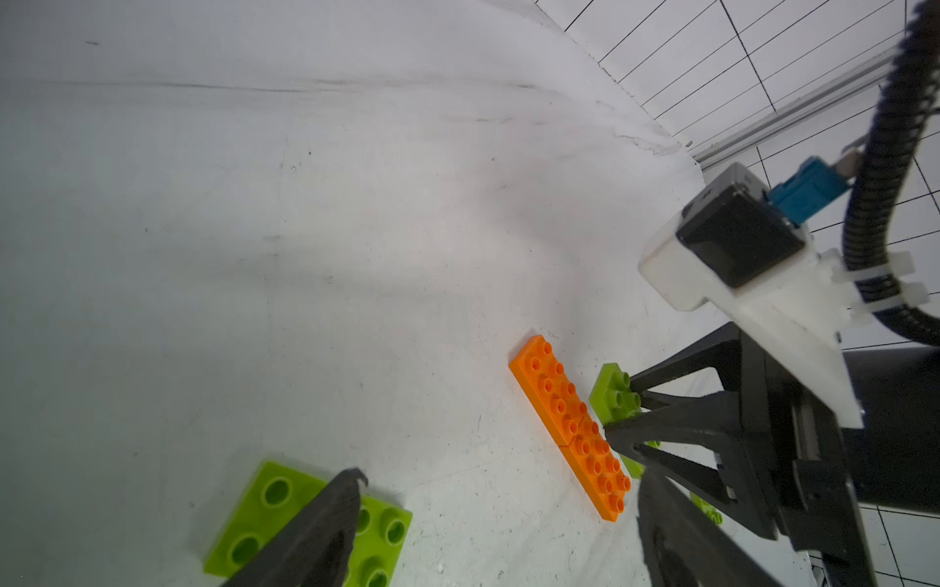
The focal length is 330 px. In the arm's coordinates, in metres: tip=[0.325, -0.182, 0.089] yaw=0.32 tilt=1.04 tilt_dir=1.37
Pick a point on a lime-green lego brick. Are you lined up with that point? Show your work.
Lime-green lego brick: at (282, 490)
Going straight down, the gripper lands at: (376, 464)
Offset right in the picture ≈ -0.038 m
Offset up in the picture ≈ -0.005 m
Picture right, in the arm's axes = (cos(yaw), sin(yaw)) = (cos(0.32), sin(0.32)) = (0.949, 0.315)
Picture up, in the arm's axes = (-sin(yaw), cos(yaw)) = (-0.315, 0.949)
Move = offset right × picture right + offset up × picture up = -0.038 × (0.949, 0.315) + (-0.005) × (-0.315, 0.949) = (-0.034, -0.017) m
New position = tip + move = (0.325, -0.182) + (-0.034, -0.017) = (0.291, -0.199) m
Length of the move = √((-0.034)² + (-0.017)²) = 0.038 m
Lined up (within 0.02 m)? 0.038 ≥ 0.02, so no
